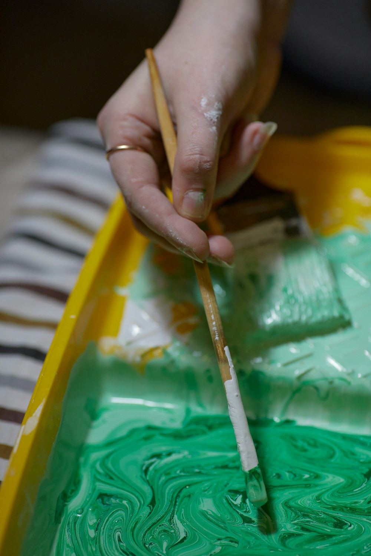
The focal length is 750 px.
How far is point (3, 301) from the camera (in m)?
0.413
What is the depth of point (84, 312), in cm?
34.6
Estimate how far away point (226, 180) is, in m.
0.356
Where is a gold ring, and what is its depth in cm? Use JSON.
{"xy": [122, 149], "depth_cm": 33.7}
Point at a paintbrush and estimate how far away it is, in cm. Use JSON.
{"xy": [212, 318], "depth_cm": 30.8}
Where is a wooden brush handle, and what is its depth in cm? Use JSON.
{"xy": [198, 268], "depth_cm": 31.5}
